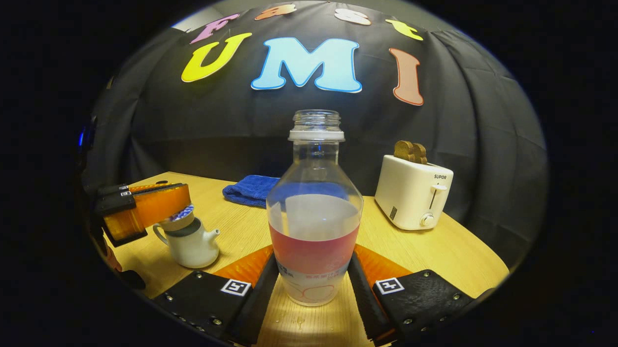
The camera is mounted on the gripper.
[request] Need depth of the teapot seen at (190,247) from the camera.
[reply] ~13.8 centimetres
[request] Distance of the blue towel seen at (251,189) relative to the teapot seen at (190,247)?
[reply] ~26.2 centimetres
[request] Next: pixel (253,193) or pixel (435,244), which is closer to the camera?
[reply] pixel (435,244)
